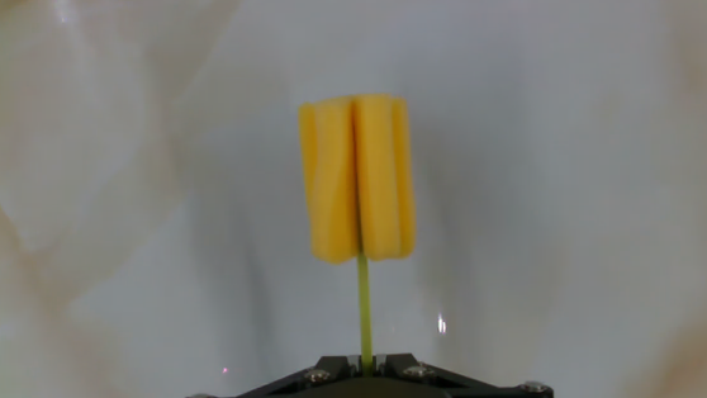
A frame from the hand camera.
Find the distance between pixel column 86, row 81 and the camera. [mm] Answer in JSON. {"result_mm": 312}
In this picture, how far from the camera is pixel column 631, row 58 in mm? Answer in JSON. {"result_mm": 313}
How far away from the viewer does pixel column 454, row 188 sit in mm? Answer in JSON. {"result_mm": 316}
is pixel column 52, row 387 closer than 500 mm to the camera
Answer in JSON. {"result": true}
